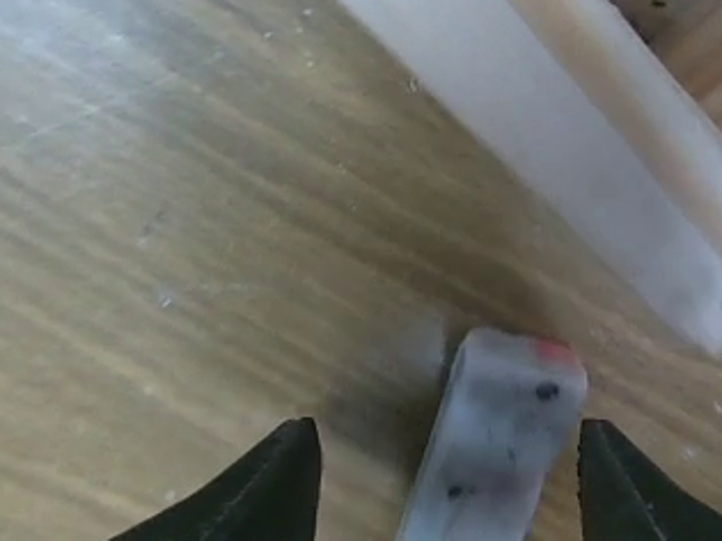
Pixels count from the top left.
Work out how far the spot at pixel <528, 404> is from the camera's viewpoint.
5.6 in
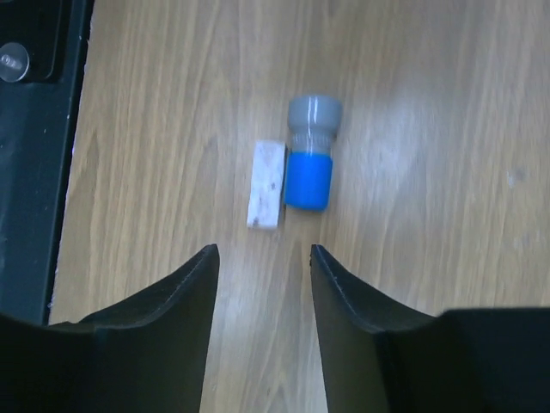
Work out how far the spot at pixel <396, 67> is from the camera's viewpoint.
8.4 in
